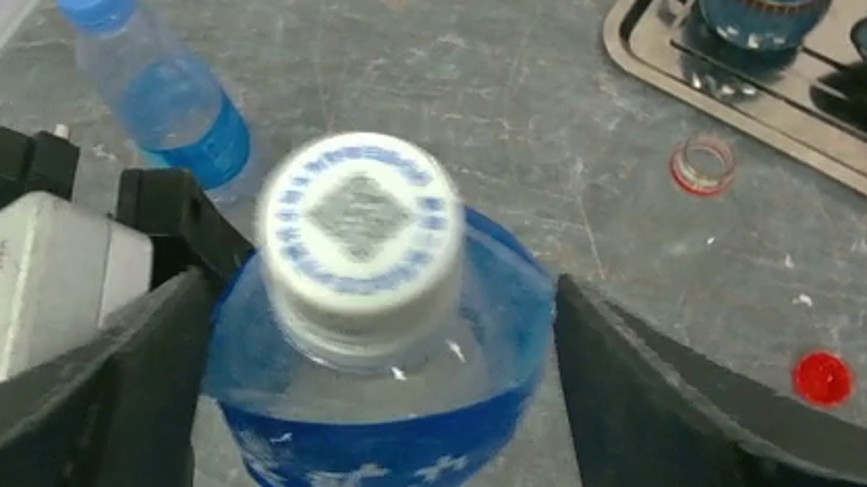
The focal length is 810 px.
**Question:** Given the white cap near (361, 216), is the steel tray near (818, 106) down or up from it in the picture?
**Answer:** Up.

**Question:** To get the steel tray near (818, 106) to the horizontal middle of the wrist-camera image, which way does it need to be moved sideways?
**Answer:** Left.

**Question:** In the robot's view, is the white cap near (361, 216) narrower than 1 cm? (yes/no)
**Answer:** No.

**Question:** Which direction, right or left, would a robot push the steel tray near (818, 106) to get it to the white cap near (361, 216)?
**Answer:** Left.

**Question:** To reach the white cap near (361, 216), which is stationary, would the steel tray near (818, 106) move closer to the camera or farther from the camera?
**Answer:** Closer.

